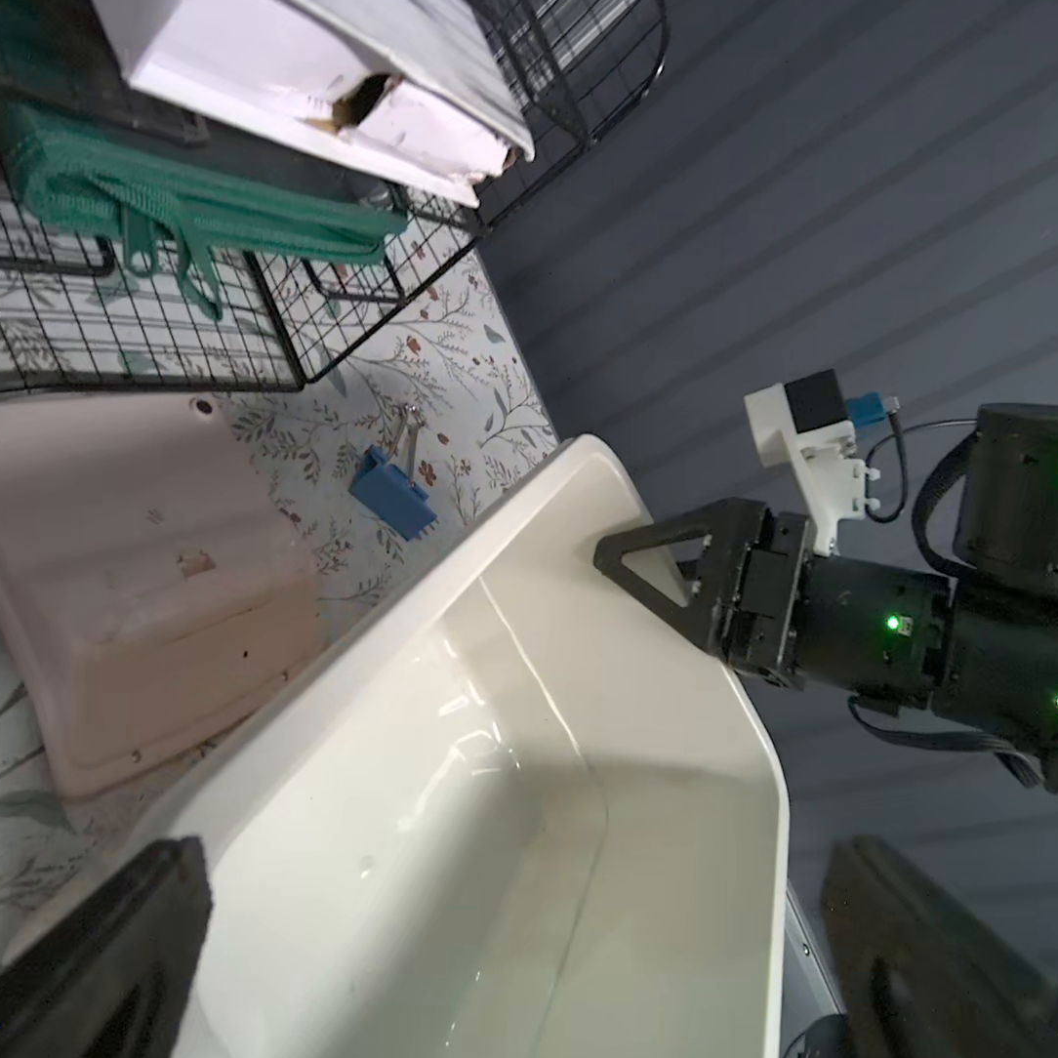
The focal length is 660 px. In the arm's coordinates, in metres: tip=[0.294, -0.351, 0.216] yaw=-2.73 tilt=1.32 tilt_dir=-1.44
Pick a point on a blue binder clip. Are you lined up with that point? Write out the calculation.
Blue binder clip: pixel (387, 491)
Where the gripper would land, going straight down: (14, 997)
Error right in the picture ≈ 0.090 m
Error up in the picture ≈ 0.238 m
Picture right, in the arm's axes = (cos(yaw), sin(yaw)) = (cos(-2.73), sin(-2.73)) = (-0.916, -0.400)
Picture up, in the arm's axes = (-sin(yaw), cos(yaw)) = (0.400, -0.916)
Move = error right · picture right + error up · picture up = 0.090 · (-0.916, -0.400) + 0.238 · (0.400, -0.916) = (0.013, -0.254) m
Goal = tip + move = (0.294, -0.351) + (0.013, -0.254) = (0.307, -0.605) m
Distance to move = √(0.013² + (-0.254)²) = 0.254 m
Lined up (within 0.02 m)? 0.254 ≥ 0.02, so no
